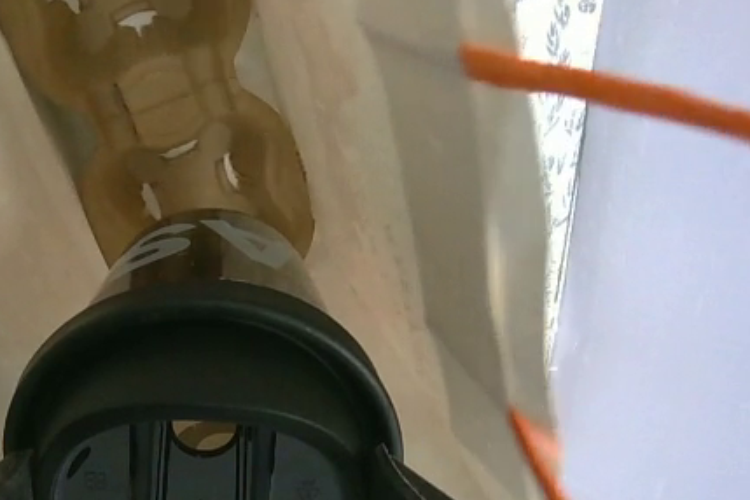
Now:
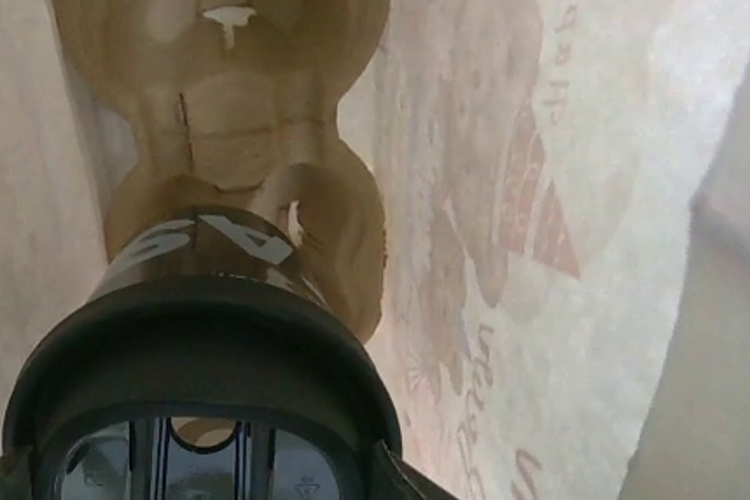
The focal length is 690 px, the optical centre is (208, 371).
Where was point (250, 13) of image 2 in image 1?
[152, 14]
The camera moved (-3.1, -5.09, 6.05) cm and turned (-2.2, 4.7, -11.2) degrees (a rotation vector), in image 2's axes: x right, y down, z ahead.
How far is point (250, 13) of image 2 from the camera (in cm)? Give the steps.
Same point in image 1: (152, 14)
Lens distortion: small
Corrected for the turn = (152, 14) rotated by (2.2, -4.7, 11.2) degrees = (168, -32)
Disparity in x = 168 - 250 = -82 px
Pixels from centre = 168 - 208 = -40 px
Depth = (focal length · move right - pixels from centre · move ahead) / disparity = (690 · (-3.1) - (-40) · 6.05) / (-82) = (-2139 - (-242)) / (-82) = -1897 / (-82) = 23.1 cm
